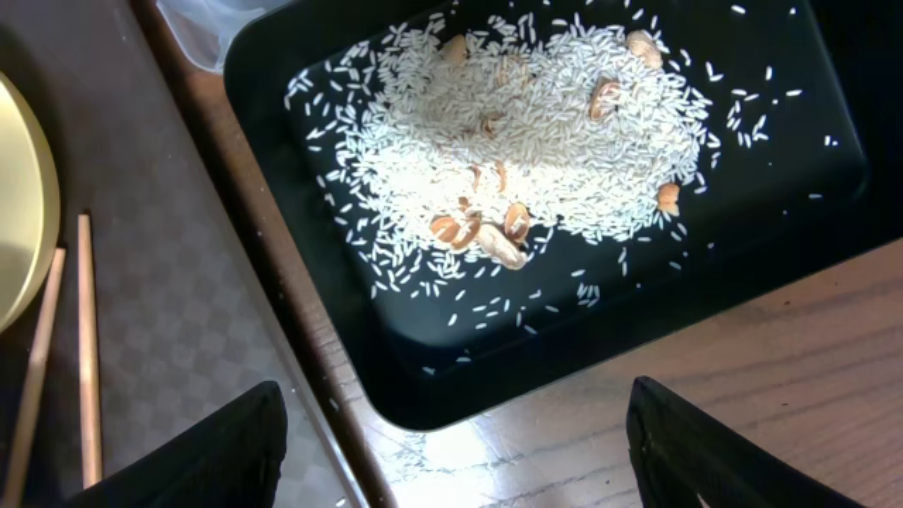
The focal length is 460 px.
Is the gripper going to be short of the round yellow plate at pixel (30, 188) even after moving 98 mm in the direction it points? yes
How far to the side of the end effector does the round yellow plate at pixel (30, 188) lie (mm)? Positive means right. -205
In the picture from the camera on the wrist, what's the up/down difference between the round yellow plate at pixel (30, 188) and the gripper's direction line (mm)? Positive means up. 7
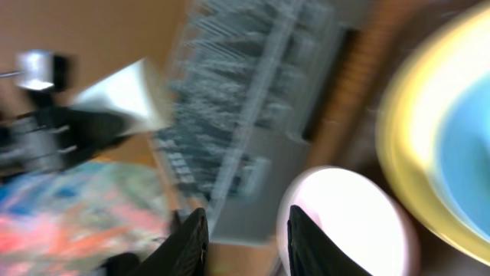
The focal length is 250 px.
Is the gripper going to be short of the round yellow plate at pixel (448, 64) even after moving 80 mm in the direction it points? yes
How far to the side of the end effector does the round yellow plate at pixel (448, 64) lie (mm)? Count right as positive. 166
In the picture from the camera on the wrist, what's the up/down difference between the round yellow plate at pixel (448, 64) and the gripper's direction line (mm)? Positive means up. 42
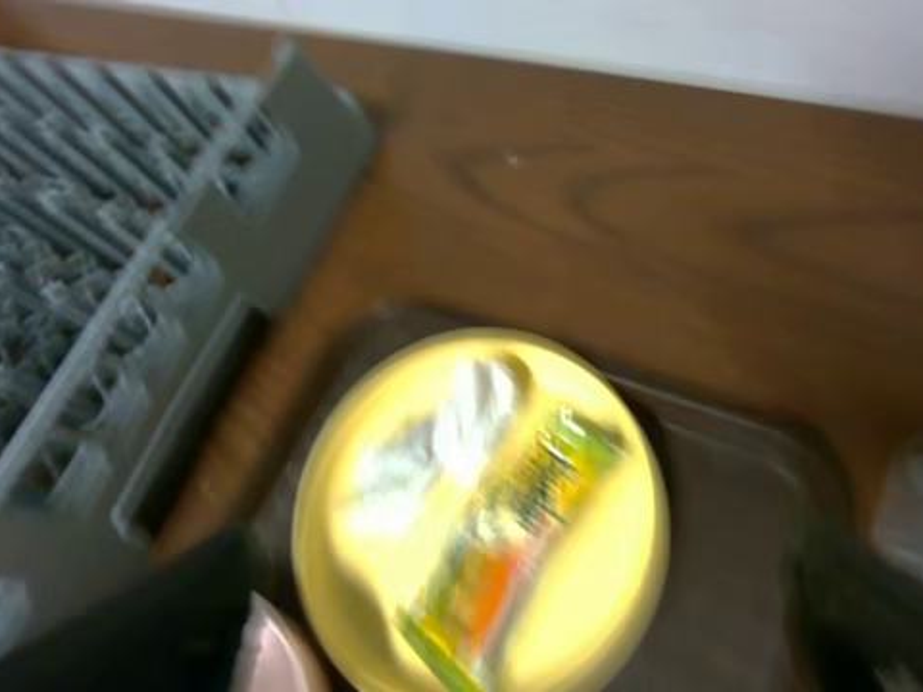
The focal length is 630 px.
Is the gripper going to be short of the round yellow plate at pixel (360, 573) even after moving 300 mm in the direction it points? no
How far to the side of the end effector does the brown tray at pixel (754, 477) lie (mm)? Positive means right. 116
In the picture from the camera on the wrist, what's the up/down difference between the round yellow plate at pixel (360, 573) and the gripper's direction line (mm)? Count up as positive. -168
